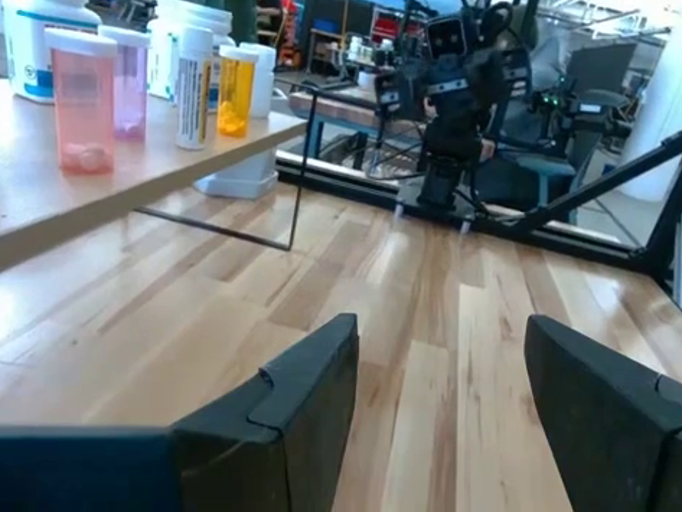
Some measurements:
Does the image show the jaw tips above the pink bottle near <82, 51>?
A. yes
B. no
B.
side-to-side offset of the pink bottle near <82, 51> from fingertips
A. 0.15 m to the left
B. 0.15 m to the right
A.
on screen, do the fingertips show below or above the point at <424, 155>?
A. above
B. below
B.
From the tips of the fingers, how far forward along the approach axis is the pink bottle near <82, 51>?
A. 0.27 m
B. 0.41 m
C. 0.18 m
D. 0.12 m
D.
